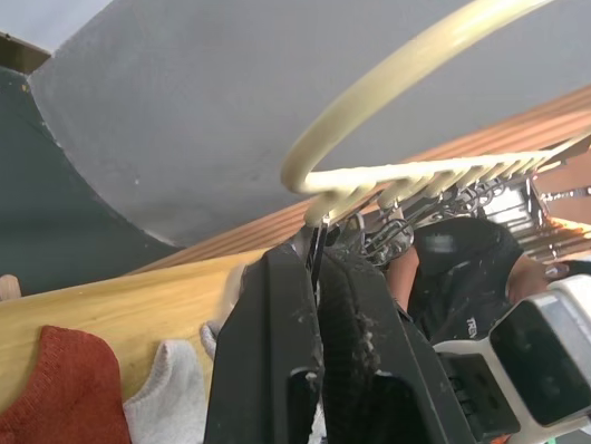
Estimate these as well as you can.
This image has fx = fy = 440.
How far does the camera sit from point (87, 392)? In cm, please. Approximately 24.3 cm.
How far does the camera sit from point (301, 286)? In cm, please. Approximately 7.6 cm.
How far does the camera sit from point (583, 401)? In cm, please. Approximately 14.5 cm.
